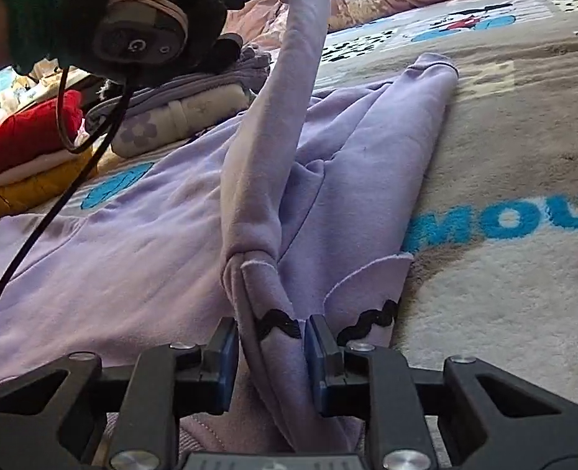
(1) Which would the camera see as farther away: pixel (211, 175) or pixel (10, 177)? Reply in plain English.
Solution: Looks like pixel (10, 177).
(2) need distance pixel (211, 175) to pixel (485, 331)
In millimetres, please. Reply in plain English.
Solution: My estimate is 259 millimetres.
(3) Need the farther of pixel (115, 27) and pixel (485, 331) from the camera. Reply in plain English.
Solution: Pixel (115, 27), I'd say.
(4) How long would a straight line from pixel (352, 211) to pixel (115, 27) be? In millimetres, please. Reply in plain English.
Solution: Around 142 millimetres, point to point.
